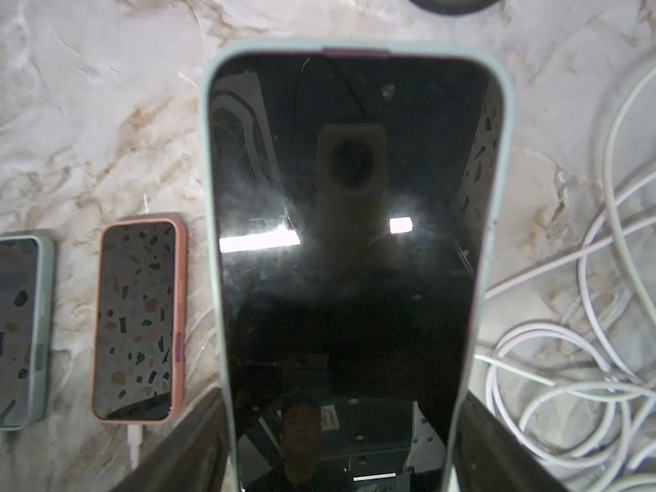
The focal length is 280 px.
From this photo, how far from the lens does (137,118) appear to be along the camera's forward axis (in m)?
0.266

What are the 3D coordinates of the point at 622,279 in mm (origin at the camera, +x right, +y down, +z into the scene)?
(208, 22, 184)

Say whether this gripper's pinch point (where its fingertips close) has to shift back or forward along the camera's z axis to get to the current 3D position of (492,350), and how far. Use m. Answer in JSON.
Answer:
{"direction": "forward", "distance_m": 0.098}

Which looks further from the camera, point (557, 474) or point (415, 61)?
point (557, 474)

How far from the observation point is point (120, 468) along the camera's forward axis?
0.231 meters

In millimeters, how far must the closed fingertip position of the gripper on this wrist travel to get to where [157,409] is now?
199

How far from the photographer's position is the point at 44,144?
279mm

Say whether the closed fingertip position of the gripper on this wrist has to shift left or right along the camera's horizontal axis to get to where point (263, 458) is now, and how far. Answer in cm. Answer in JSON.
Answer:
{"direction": "left", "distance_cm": 2.5}

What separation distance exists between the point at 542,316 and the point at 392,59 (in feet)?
0.682

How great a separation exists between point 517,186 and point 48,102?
0.436m

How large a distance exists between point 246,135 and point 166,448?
74mm

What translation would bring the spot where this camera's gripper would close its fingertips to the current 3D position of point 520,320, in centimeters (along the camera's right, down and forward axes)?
(13.4, 0.0, 9.7)

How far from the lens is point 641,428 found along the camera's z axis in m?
0.169

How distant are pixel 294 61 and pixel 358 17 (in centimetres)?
23.4

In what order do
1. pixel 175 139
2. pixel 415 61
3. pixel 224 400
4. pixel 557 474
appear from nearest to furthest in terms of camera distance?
1. pixel 415 61
2. pixel 224 400
3. pixel 557 474
4. pixel 175 139

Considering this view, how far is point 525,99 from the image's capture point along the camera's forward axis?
210mm

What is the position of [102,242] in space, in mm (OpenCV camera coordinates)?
(-191, -3, 245)

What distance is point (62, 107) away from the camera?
28.1 centimetres

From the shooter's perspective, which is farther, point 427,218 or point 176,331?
point 176,331

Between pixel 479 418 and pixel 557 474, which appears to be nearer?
pixel 479 418

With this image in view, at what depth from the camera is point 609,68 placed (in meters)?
0.202

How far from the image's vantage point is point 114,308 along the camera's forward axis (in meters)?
0.237

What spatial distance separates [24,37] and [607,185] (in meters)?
0.546

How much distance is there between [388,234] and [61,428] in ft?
1.074

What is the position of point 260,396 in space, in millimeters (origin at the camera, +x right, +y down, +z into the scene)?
(-20, 41, 82)

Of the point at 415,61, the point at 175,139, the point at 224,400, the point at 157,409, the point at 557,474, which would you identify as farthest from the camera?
the point at 175,139

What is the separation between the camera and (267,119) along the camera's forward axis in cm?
6.7
